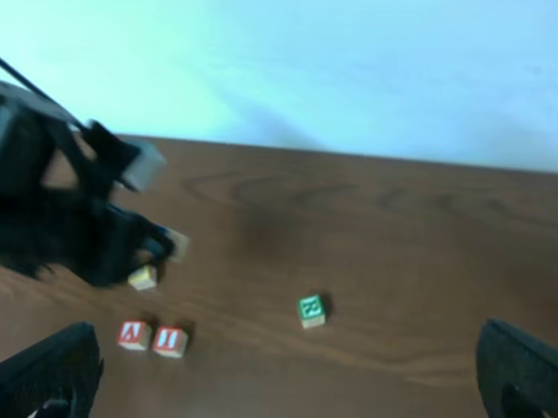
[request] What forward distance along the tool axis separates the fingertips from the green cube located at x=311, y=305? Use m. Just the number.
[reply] 0.347
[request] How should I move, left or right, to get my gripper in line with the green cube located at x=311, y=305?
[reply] right
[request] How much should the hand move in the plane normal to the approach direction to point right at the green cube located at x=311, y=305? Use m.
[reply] right by 0.037, then down by 0.262
